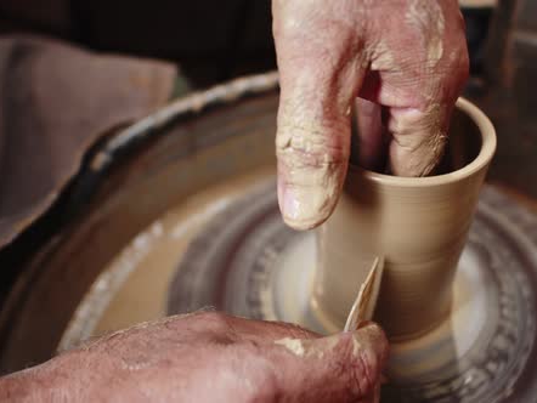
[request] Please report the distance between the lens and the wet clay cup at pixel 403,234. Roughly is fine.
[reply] 310 millimeters
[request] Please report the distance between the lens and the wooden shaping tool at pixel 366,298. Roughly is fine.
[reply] 302 millimeters
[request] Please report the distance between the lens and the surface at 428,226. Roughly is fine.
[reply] 308 millimeters
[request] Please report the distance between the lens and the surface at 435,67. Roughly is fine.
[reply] 274 millimeters
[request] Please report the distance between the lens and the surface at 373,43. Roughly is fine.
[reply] 268 millimeters
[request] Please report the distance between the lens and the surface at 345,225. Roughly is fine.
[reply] 320 millimeters
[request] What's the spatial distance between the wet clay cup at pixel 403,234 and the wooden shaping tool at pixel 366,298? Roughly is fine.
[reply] 33 millimeters
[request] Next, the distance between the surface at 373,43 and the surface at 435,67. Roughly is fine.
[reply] 26 millimeters
